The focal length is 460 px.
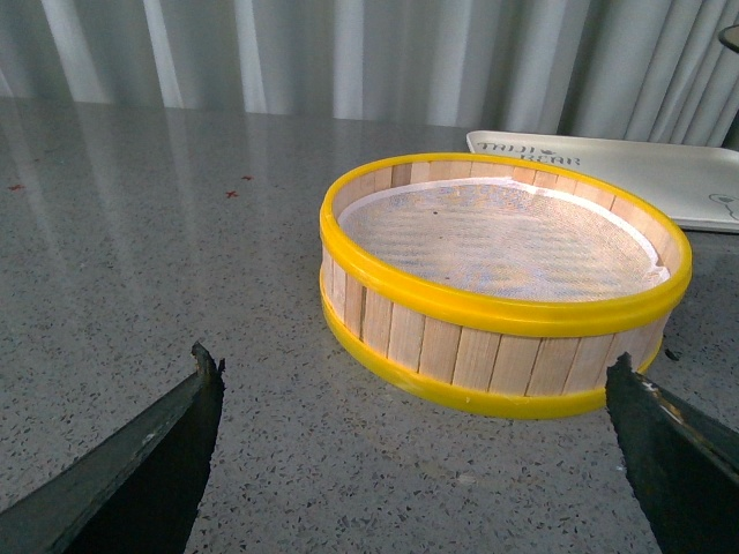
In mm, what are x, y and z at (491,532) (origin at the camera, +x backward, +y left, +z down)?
(-181, -48, 98)

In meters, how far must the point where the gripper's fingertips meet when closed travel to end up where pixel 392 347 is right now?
0.134

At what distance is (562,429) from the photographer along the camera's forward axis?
227 millimetres

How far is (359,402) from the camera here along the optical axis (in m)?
0.236

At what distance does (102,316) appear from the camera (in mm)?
286

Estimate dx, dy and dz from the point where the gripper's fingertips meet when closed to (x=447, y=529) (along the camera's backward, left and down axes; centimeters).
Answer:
(-8.0, -2.2, 7.6)

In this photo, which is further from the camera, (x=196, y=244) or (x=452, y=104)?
(x=452, y=104)

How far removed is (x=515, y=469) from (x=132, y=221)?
1.189 ft

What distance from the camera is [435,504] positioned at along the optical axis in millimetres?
190

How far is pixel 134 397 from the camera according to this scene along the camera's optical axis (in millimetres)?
232

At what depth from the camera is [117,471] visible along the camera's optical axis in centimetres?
6.7

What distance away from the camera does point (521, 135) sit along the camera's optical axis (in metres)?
0.696

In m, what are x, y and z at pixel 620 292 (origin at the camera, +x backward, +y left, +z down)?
(-0.282, -0.155, 0.005)

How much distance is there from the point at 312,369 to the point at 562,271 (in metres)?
0.176

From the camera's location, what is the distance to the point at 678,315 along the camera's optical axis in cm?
31.9

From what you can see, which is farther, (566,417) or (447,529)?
(566,417)

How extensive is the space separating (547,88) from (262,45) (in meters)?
0.433

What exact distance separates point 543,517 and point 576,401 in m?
0.064

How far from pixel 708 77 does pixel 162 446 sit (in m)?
0.856

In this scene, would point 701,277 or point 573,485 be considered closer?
point 573,485

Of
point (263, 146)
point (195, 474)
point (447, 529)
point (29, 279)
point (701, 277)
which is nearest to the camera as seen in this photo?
point (195, 474)

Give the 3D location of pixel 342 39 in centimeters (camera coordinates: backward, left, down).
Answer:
(-68.5, 4.0, -36.5)

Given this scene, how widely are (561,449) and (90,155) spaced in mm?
584

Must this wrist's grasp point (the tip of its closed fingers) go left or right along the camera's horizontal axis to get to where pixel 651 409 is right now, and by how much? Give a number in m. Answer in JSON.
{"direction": "right", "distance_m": 0.043}

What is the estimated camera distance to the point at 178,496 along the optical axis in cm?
8.0

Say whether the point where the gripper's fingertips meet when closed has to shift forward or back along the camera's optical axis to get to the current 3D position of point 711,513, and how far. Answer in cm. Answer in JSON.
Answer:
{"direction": "back", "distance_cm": 2.9}

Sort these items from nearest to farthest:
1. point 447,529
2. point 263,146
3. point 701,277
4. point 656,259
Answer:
1. point 447,529
2. point 656,259
3. point 701,277
4. point 263,146
